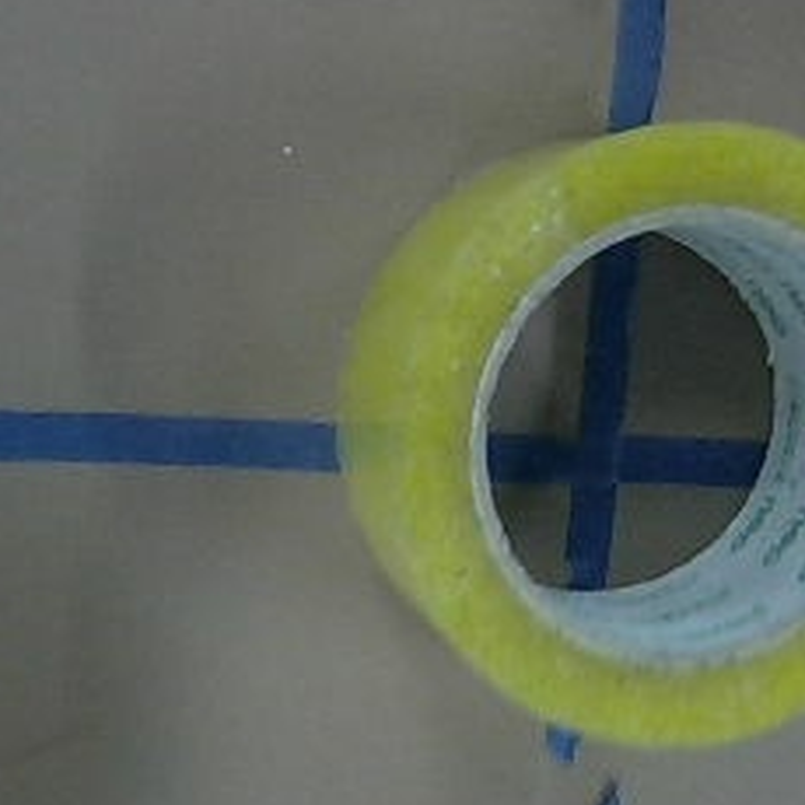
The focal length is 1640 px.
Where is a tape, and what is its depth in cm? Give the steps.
Pixel: (719, 649)
Endpoints: (659, 127), (659, 743)
Apparent size = 743 - 127 = 616 px
True size ~ 11.0 cm
Depth = focal length * true size / apparent size = 1640 * 11.0 / 616 = 29.3 cm
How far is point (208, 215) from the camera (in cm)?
32.3
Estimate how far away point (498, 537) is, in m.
0.289
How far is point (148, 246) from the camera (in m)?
0.322
